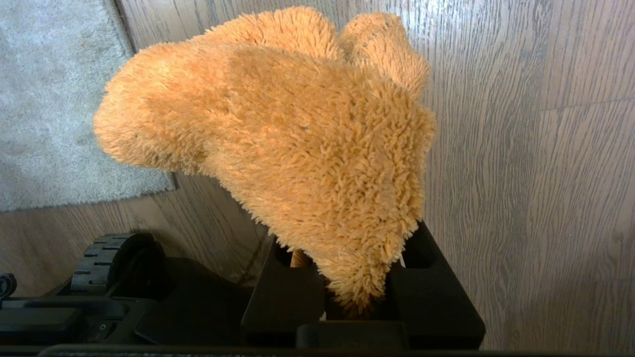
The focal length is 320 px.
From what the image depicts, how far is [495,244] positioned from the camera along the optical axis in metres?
0.53

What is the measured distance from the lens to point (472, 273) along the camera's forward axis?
1.813ft

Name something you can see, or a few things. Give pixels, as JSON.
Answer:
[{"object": "cloth", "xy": [277, 129]}]

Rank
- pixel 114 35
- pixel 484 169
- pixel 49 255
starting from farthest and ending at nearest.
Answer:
pixel 49 255 → pixel 484 169 → pixel 114 35

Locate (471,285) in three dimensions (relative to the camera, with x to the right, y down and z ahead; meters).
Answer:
(0.277, 0.199, 0.561)

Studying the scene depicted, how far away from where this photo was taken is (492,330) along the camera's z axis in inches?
23.63

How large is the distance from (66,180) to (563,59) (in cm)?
72.9

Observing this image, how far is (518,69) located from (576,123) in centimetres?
12.8

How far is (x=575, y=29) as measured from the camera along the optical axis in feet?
1.32

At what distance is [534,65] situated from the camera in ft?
1.38

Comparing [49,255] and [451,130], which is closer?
[451,130]

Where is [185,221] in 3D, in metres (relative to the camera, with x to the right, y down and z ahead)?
(-0.214, 0.077, 0.522)

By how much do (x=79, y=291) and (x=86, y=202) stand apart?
0.14 meters

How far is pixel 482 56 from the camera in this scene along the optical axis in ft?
1.36

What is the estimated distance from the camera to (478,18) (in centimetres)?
39.7

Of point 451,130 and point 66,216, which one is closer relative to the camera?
point 451,130

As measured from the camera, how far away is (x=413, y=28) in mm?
403

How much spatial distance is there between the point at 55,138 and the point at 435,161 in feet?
1.82
